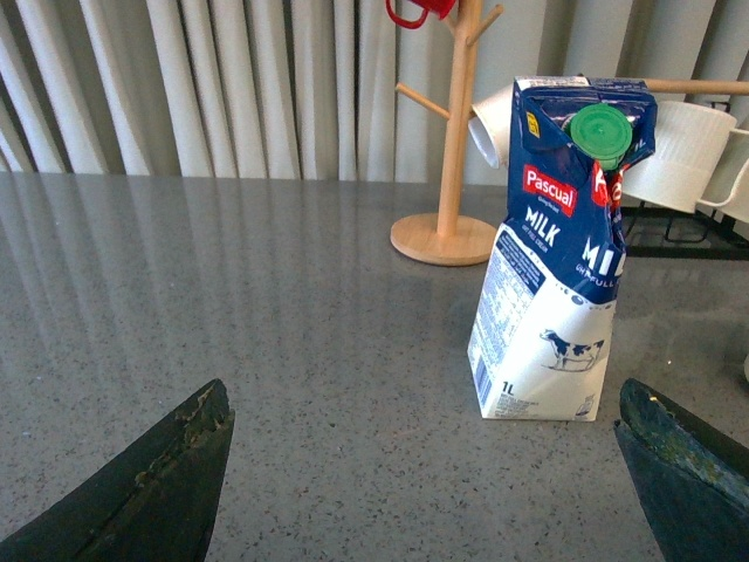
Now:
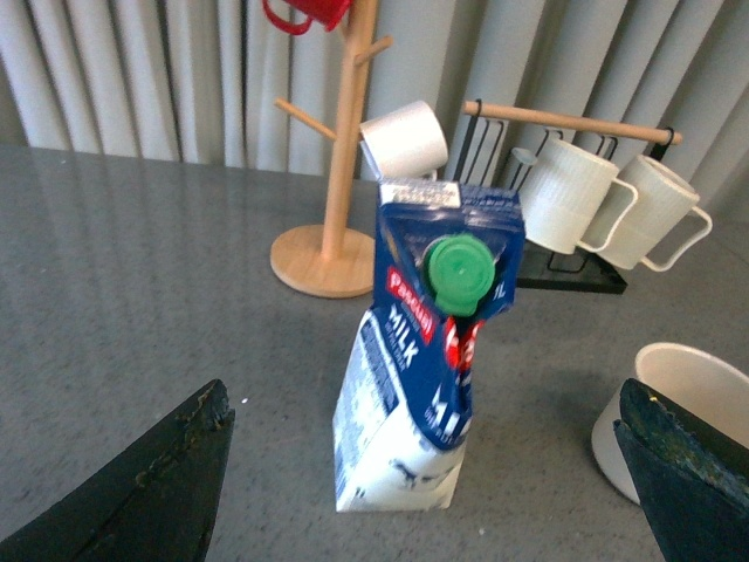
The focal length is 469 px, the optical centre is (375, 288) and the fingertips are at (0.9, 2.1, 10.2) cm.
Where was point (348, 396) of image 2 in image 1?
[486, 307]
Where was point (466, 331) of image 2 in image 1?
[613, 175]
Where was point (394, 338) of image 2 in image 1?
[533, 232]
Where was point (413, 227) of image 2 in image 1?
[551, 105]
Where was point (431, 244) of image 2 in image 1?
[569, 115]
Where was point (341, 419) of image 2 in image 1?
[479, 337]
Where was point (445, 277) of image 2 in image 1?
[586, 137]
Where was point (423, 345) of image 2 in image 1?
[565, 219]
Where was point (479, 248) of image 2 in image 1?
[615, 113]
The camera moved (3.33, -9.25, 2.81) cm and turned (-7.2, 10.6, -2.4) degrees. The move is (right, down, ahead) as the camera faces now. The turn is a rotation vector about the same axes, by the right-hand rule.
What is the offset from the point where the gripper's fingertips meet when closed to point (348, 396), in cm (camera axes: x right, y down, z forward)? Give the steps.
Same point in image 1: (486, 307)
Lens distortion: small
Without the rotation = (486, 307) rotated by (7.2, -10.6, 2.4) degrees = (398, 251)
Disparity in y = 251 - 396 = -145 px
Pixels from centre = 251 - 288 = -37 px
Depth = (focal length × move down - pixels from centre × move ahead) / disparity = (469 × (-9.25) - (-37) × 2.81) / (-145) = (-4338.25 - (-103.97)) / (-145) = -4234.28 / (-145) = 29.2 cm
Right of the camera = (x - centre x) × depth / focal length = (348 - 375) × 29.2 / 469 = -1.7 cm
Down from the camera = (y - centre y) × depth / focal length = (396 - 288) × 29.2 / 469 = 6.7 cm
Offset = (right, down, depth) - fingertips = (-1.7, 6.7, 29.2) - (0.9, 2.1, 10.2) = (-2.6, 4.6, 19.0) cm
Between the fingers? no
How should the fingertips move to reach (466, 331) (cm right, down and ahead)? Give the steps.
Same point in image 1: (613, 175)
Lens distortion: small
Without the rotation = (613, 175) rotated by (7.2, -10.6, 2.4) degrees = (524, 129)
Disparity in y = 129 - 331 = -202 px
Pixels from centre = 129 - 288 = -159 px
Depth = (focal length × move down - pixels from centre × move ahead) / disparity = (469 × (-9.25) - (-159) × 2.81) / (-202) = (-4338.25 - (-446.79)) / (-202) = -3891.46 / (-202) = 19.3 cm
Right of the camera = (x - centre x) × depth / focal length = (466 - 375) × 19.3 / 469 = 3.7 cm
Down from the camera = (y - centre y) × depth / focal length = (331 - 288) × 19.3 / 469 = 1.8 cm
Offset = (right, down, depth) - fingertips = (3.7, 1.8, 19.3) - (0.9, 2.1, 10.2) = (2.8, -0.3, 9.1) cm
Between the fingers? no
